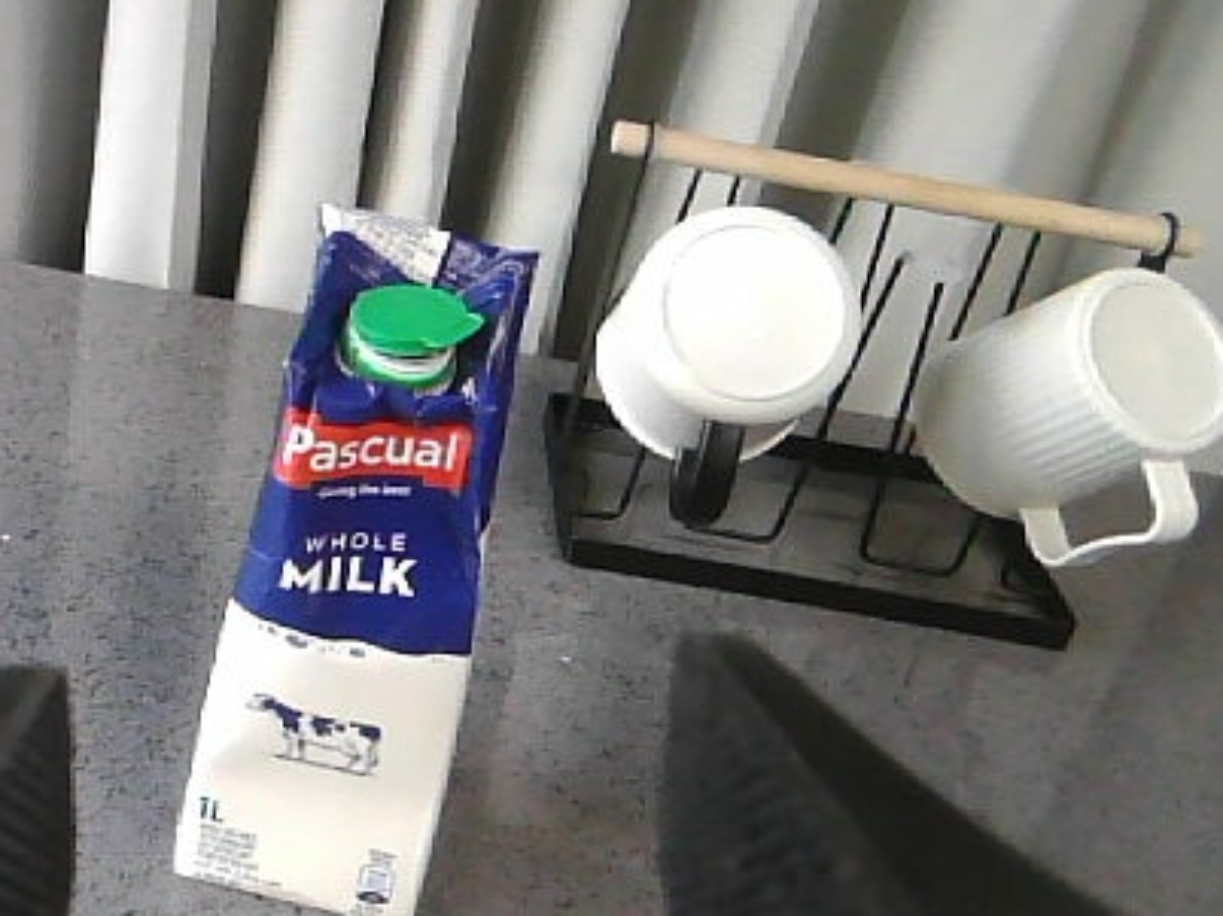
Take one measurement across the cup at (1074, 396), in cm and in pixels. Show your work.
Physical span: about 10.2 cm
Edges: (1031, 305), (1145, 544)
Span in the image = sqrt((1145 - 1031)^2 + (544 - 305)^2) = 265 px
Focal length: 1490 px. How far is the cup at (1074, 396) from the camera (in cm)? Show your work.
Depth = focal length * physical span / span in the image = 1490 * 10.2 / 265 = 57.4 cm
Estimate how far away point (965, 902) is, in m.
0.078
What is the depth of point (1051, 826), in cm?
55.9
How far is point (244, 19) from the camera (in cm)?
76.3
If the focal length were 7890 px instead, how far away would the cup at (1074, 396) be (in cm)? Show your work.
Depth = focal length * physical span / span in the image = 7890 * 10.2 / 265 = 303.7 cm
